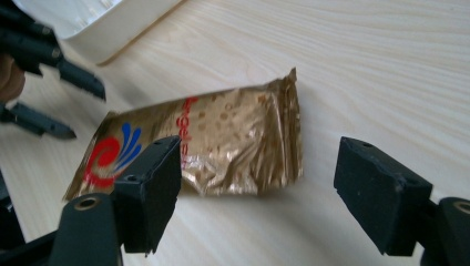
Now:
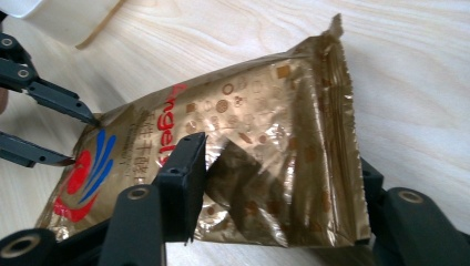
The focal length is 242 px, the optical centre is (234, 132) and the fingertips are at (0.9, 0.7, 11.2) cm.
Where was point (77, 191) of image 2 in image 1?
[108, 165]
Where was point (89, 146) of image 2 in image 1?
[115, 135]
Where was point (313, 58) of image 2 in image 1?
[278, 92]
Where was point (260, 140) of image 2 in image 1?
[245, 138]
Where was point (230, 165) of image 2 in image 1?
[226, 151]
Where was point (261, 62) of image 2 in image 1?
[248, 91]
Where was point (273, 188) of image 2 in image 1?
[251, 164]
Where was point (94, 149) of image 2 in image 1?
[121, 137]
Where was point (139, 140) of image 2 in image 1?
[162, 133]
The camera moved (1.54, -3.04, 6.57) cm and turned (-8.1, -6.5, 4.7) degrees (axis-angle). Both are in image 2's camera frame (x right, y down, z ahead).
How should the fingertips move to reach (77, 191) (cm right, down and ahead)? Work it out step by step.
Match in image 1: (108, 165)
Lens distortion: small
Corrected for the turn = (108, 165) rotated by (8.1, 6.5, -4.7) degrees = (144, 138)
Disparity in x = 144 - 77 = 67 px
Pixels from centre = 144 - 234 = -90 px
Depth = (focal length * move right - pixels from centre * move ahead) / disparity = (242 * 1.54 - (-90) * 6.57) / 67 = (372.68 - (-591.3)) / 67 = 963.98 / 67 = 14.4 cm
Right of the camera: about -9.5 cm
Down from the camera: about 3.5 cm
From the fingertips = (right, down, depth) - fingertips = (-9.5, 3.5, 14.4) - (0.9, 0.7, 11.2) = (-10.4, 2.8, 3.2) cm
Between the fingers? no
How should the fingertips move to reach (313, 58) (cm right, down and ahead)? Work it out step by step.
Match in image 1: (278, 92)
Lens distortion: small
Corrected for the turn = (278, 92) rotated by (8.1, 6.5, -4.7) degrees = (304, 49)
Disparity in x = 304 - 313 = -9 px, too small to triangulate
Depth by eye: about 8.8 cm
Right of the camera = (x - centre x) * depth / focal length = (313 - 234) * 8.8 / 242 = 2.9 cm
Down from the camera = (y - centre y) * depth / focal length = (58 - 132) * 8.8 / 242 = -2.7 cm
From the fingertips = (right, down, depth) - fingertips = (2.9, -2.7, 8.8) - (0.9, 0.7, 11.2) = (2.0, -3.4, -2.4) cm
Between the fingers? no
